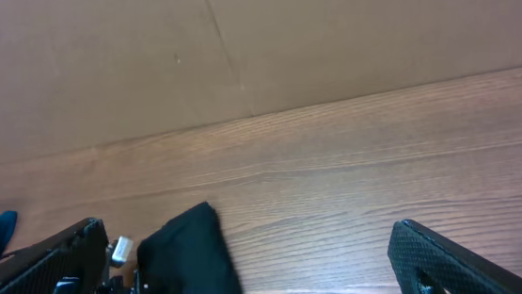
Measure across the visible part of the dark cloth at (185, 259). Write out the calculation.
Actual span ≈ 17.3 cm
Edge pixels: (139, 275), (226, 246)
Apparent span = √((226 − 139)² + (275 − 246)²) = 92 px
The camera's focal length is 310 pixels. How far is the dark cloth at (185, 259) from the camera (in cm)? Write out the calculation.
Distance = focal length × actual span ÷ apparent span = 310 × 17.3 ÷ 92 = 58.3 cm
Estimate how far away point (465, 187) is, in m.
0.519
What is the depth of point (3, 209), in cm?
79.9
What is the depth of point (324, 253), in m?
0.523
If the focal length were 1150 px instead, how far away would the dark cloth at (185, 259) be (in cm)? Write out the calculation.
Distance = focal length × actual span ÷ apparent span = 1150 × 17.3 ÷ 92 = 216.2 cm
